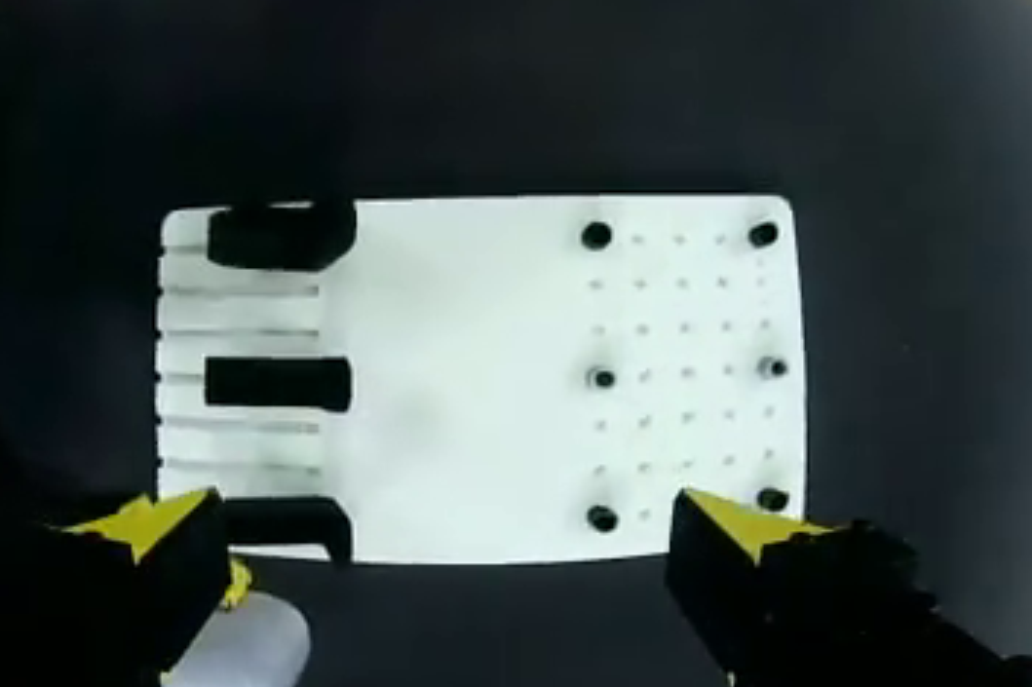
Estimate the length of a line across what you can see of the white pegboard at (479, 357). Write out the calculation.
Physical size ~ 15.6 cm
Edges: (477, 199), (483, 562)
Apparent size = sqrt((483 - 477)**2 + (562 - 199)**2) = 363 px
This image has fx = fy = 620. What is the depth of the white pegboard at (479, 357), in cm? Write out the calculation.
Depth = focal length * physical size / apparent size = 620 * 15.6 / 363 = 26.6 cm
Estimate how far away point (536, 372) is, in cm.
25.6
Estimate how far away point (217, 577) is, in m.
0.097
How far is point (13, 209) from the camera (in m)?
0.279
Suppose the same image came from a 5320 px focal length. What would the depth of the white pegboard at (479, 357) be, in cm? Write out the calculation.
Depth = focal length * physical size / apparent size = 5320 * 15.6 / 363 = 228.6 cm
